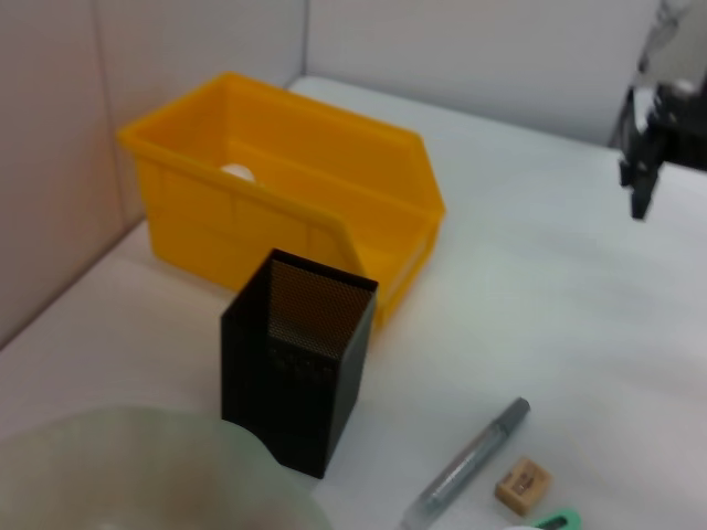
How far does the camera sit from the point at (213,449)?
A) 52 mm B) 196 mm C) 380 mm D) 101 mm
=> C
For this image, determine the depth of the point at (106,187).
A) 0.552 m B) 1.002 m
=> A
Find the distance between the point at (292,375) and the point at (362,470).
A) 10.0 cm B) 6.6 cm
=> A
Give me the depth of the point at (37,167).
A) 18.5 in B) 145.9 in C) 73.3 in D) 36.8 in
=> A
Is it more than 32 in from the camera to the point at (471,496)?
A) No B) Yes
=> A
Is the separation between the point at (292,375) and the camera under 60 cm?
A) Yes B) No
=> A
